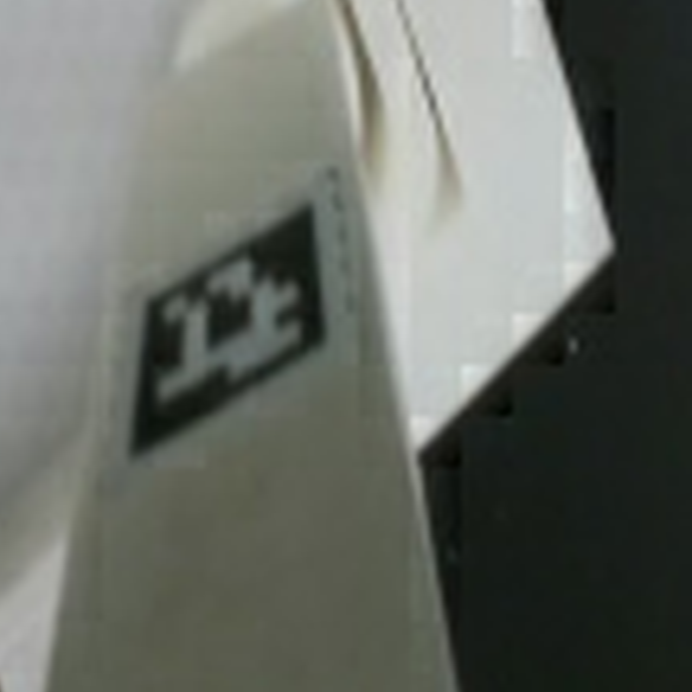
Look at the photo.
Depth comparison of the spot at [3, 618] and the spot at [163, 259]: the farther is the spot at [3, 618].
The distance from the camera to the spot at [579, 349] minus the distance to the spot at [535, 208] comes out to 42 millimeters.
The spot at [233, 99] has a depth from the camera of 143 millimeters.
From the viewpoint of this photo, the spot at [3, 265] is 200 millimeters away.
The spot at [547, 54] has a depth from the camera of 170 millimeters.
